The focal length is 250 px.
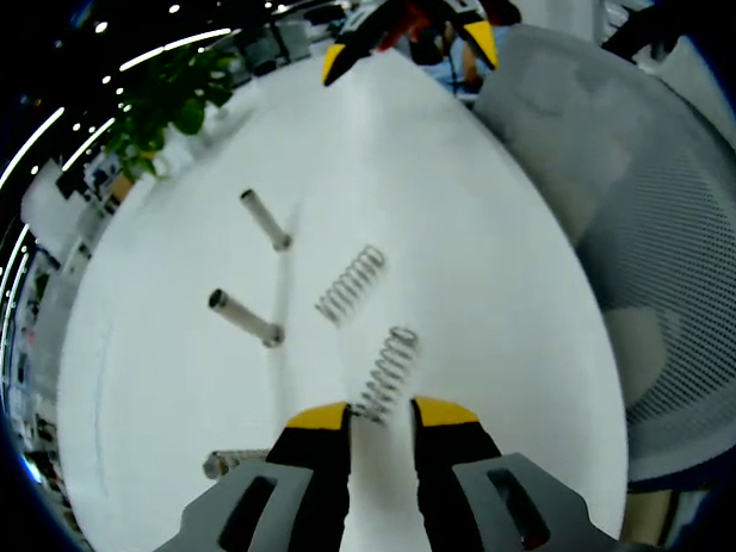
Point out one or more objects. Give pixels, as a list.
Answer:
- grey mesh chair [655, 231]

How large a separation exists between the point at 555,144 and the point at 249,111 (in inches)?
27.72

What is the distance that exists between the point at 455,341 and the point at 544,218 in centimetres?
11.9

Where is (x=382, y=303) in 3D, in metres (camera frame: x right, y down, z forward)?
(0.009, 0.016, 0.150)

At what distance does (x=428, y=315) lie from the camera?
0.139 metres

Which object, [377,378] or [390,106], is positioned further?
[390,106]

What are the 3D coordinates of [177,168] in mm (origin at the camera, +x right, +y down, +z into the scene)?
(-456, -259, 436)

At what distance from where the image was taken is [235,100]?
0.812 m

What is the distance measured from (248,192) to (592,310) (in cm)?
23.9

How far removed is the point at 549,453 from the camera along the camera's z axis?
0.080 metres

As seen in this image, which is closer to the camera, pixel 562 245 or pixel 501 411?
pixel 501 411

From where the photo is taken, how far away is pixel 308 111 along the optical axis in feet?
1.231

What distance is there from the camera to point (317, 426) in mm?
80

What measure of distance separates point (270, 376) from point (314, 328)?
4.2 centimetres

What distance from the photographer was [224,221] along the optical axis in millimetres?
245

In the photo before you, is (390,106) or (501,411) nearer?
(501,411)

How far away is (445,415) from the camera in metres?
0.084

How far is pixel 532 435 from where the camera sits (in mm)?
89
